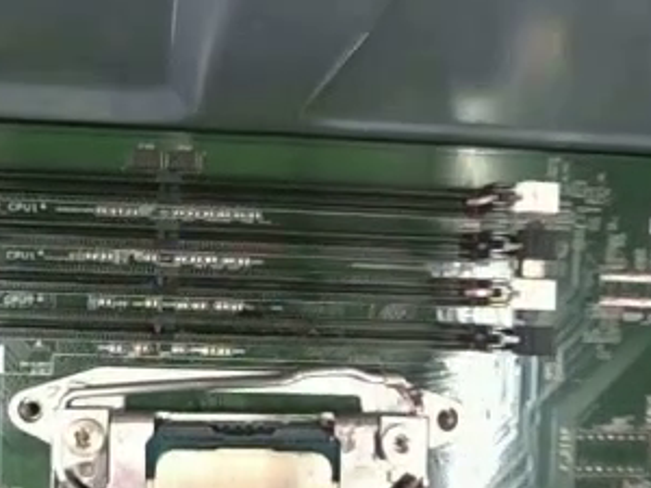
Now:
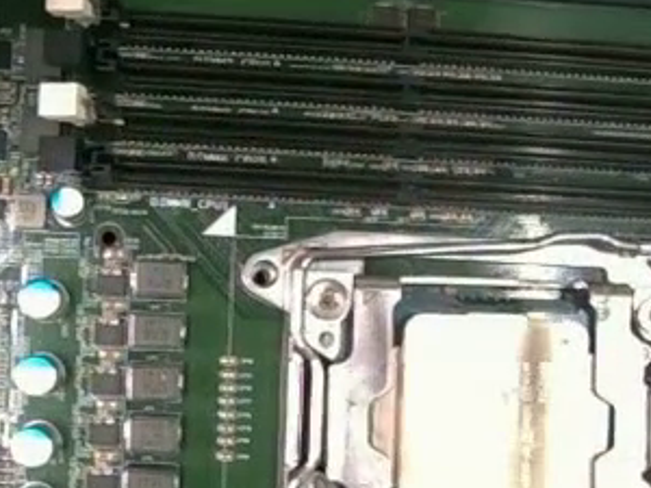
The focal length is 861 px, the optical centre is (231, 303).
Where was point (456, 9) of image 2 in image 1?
[216, 151]
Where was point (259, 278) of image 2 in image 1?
[25, 414]
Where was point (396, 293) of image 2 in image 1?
[149, 429]
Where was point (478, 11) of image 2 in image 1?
[237, 152]
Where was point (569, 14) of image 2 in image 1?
[326, 153]
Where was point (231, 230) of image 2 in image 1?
out of view
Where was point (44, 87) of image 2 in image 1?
out of view
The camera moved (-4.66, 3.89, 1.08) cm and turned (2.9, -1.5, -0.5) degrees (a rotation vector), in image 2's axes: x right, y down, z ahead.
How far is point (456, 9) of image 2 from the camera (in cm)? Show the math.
In image 1: (216, 151)
Lens distortion: small
Without the rotation = (216, 151) rotated by (-2.9, 1.5, 0.5) degrees = (240, 196)
Shift in x = 240 − 456 = -216 px
Pixels from centre = 240 − 231 = 9 px
Depth = (focal length × move right − pixels from centre × move ahead) ÷ shift = (861 × (-4.66) − 9 × 1.08) ÷ (-216) = (-4012.26 − 9.72) ÷ (-216) = -4021.98 ÷ (-216) = 18.6 cm
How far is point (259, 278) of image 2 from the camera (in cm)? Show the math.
In image 1: (25, 414)
Lens distortion: small
Without the rotation = (25, 414) rotated by (-2.9, 1.5, 0.5) degrees = (46, 456)
Shift in x = 46 − 259 = -213 px
Pixels from centre = 46 − 231 = -185 px
Depth = (focal length × move right − pixels from centre × move ahead) ÷ shift = (861 × (-4.66) − (-185) × 1.08) ÷ (-213) = (-4012.26 − (-199.8)) ÷ (-213) = -3812.46 ÷ (-213) = 17.9 cm
